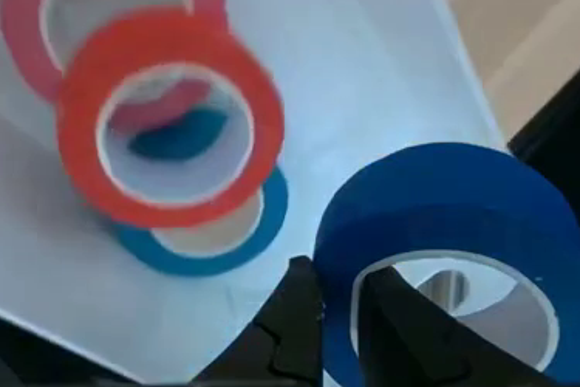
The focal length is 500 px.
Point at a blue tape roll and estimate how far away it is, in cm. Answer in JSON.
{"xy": [450, 198], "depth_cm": 9.4}
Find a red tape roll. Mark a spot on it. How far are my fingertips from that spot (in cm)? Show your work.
Where the fingertips would meet: at (335, 277), depth: about 11.0 cm
Red tape roll: at (163, 37), depth: about 12.8 cm
Ahead = object depth - fingertip depth = 12.8 - 11.0 = 1.8 cm
Right of the fingertips: about -4.2 cm
Down from the fingertips: about -5.8 cm
Distance = sqrt(ahead^2 + right^2 + down^2) = sqrt(1.8^2 + (-4.2)^2 + (-5.8)^2) = 7.4 cm
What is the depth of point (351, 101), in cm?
21.9
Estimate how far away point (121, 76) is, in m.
0.13
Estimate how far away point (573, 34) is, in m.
0.25
